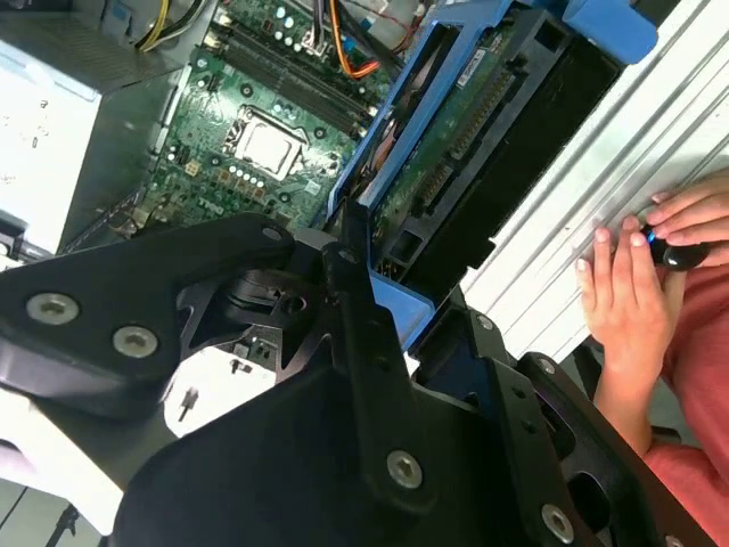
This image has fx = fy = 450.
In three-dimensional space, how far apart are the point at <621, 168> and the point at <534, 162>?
I'd say 42.4 cm.
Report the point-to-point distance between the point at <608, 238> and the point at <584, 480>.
~45.5 cm
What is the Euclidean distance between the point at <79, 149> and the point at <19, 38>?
It comes to 7.1 cm.
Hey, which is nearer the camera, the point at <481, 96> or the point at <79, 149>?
Looks like the point at <481, 96>.
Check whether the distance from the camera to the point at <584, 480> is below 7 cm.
No.
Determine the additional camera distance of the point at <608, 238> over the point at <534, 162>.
37.4 cm.
